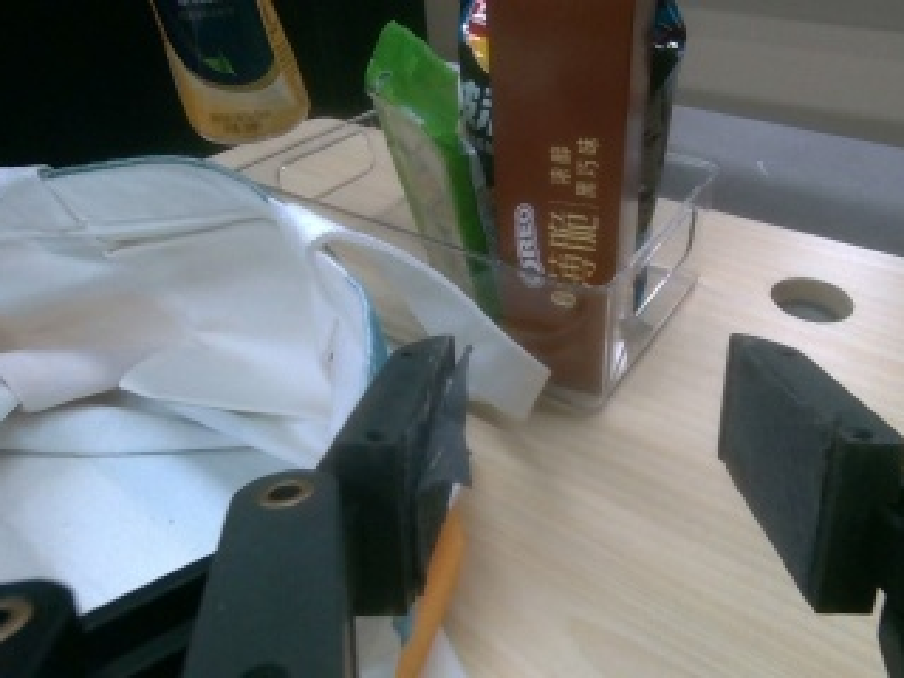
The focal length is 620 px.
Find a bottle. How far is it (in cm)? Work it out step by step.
Position in the image: (227, 55)
Opposite edges: (172, 80), (289, 46)
Span in pixels = √((289 - 172)² + (80 - 46)²) = 122 px
True span ≈ 5.7 cm
Depth = focal length · true span / span in pixels = 620 · 5.7 / 122 = 29.0 cm
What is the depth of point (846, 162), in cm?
207.0
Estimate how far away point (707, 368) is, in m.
0.335
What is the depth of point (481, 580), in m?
0.242
